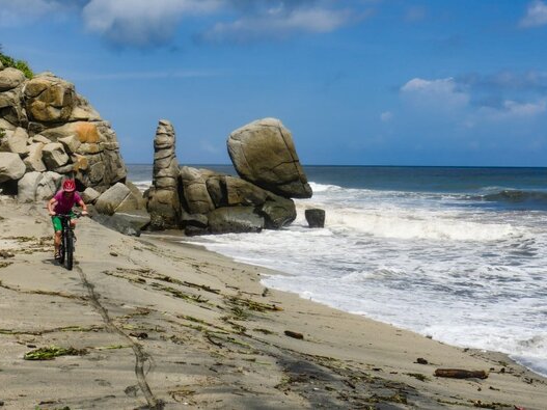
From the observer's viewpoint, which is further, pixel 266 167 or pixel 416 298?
pixel 266 167

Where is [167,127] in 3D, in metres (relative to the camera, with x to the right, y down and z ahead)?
(-4.77, -3.52, 29.63)

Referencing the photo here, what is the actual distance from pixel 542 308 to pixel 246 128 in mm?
18539

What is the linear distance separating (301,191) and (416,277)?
44.2 feet

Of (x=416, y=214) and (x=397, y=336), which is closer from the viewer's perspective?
(x=397, y=336)

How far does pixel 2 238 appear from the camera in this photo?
1434 cm

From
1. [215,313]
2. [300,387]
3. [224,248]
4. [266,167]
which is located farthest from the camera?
[266,167]

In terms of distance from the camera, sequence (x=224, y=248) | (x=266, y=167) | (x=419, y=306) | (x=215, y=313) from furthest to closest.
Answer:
1. (x=266, y=167)
2. (x=224, y=248)
3. (x=419, y=306)
4. (x=215, y=313)

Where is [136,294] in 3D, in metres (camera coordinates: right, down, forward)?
(-1.95, 1.27, 9.35)

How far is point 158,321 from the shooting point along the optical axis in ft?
25.4

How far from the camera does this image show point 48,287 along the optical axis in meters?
9.28

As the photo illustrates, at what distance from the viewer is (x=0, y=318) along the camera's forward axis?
7102 mm

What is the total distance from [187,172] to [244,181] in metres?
2.44

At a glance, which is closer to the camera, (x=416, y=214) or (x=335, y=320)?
(x=335, y=320)

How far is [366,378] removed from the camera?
6770 millimetres

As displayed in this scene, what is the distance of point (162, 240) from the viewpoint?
75.7 feet

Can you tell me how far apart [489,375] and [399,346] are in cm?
154

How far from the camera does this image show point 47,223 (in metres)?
17.5

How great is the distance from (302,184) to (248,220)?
3.73 metres

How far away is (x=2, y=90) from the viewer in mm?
29007

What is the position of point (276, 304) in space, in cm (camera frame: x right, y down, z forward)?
(6, 179, 1171)

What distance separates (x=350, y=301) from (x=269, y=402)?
25.5 ft

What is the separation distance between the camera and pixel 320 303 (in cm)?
1255
